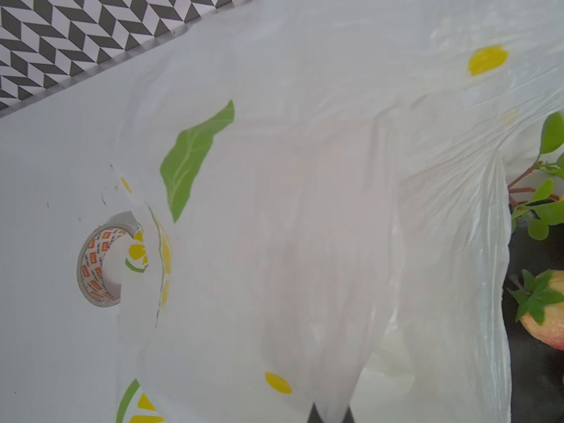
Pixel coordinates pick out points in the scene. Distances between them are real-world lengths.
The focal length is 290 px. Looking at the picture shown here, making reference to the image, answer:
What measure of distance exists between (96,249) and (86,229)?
0.148 ft

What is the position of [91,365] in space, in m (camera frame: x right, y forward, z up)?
(-0.228, 0.365, -0.176)

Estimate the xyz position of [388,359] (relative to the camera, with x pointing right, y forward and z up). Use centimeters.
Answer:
(9.9, 24.8, -12.9)

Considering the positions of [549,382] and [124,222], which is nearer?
[549,382]

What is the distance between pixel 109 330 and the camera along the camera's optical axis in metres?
0.368

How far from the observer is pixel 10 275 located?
44.8cm

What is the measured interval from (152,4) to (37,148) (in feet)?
0.859

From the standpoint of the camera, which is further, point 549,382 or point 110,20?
point 110,20

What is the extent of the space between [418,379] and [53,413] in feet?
1.407

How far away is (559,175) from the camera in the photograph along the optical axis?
23.4cm

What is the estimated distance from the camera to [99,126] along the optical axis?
46.2cm

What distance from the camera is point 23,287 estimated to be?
0.434 metres

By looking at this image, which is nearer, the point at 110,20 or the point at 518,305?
the point at 518,305

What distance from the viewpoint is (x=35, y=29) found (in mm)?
458

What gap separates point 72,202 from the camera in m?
0.443

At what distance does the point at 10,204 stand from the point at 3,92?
170 mm

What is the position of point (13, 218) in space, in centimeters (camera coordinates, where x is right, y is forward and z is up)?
(-38.3, 47.5, -1.4)

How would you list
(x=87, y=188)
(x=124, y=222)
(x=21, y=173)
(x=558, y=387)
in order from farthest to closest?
(x=21, y=173), (x=87, y=188), (x=124, y=222), (x=558, y=387)

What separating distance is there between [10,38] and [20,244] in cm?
25.8

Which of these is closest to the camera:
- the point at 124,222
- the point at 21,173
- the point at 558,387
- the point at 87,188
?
the point at 558,387

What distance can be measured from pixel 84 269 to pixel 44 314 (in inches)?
3.86

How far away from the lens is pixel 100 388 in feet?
1.157

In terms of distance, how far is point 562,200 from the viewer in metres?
0.210
